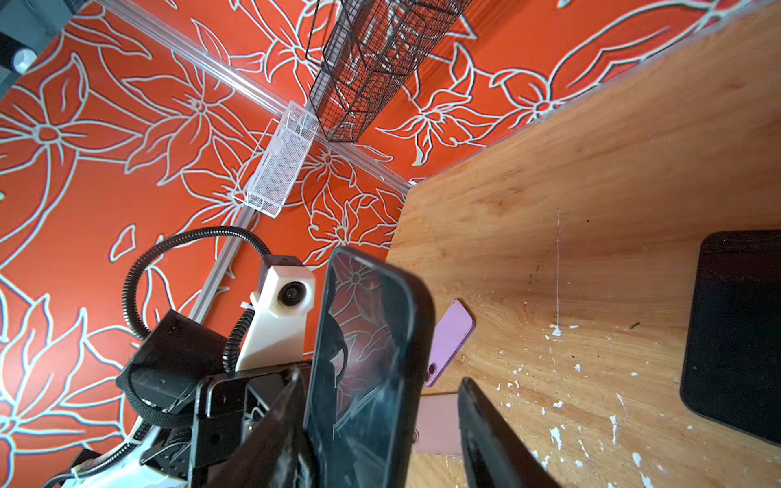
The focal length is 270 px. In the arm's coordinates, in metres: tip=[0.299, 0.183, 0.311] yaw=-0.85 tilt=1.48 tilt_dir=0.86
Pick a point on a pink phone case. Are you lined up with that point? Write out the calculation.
Pink phone case: at (454, 327)
Spot straight below the gripper: (386, 395)
Error right in the image ≈ -0.191 m, after correcting for the viewing angle (in raw pixels, the point is right of the landing spot)
Error up in the image ≈ 0.254 m
Image right, in the arm's axes = (cos(yaw), sin(yaw)) = (cos(-0.85), sin(-0.85)) = (0.660, -0.751)
Image up, in the arm's axes = (-sin(yaw), cos(yaw)) = (0.751, 0.660)
Move = error right · image right + error up · image up = -0.191 · (0.660, -0.751) + 0.254 · (0.751, 0.660) = (0.065, 0.311) m
Goal = tip + move = (0.299, 0.183) + (0.065, 0.311) = (0.364, 0.494) m
Distance to move = √(0.065² + 0.311²) = 0.318 m
Lined up (within 0.02 m)? 0.318 ≥ 0.02, so no
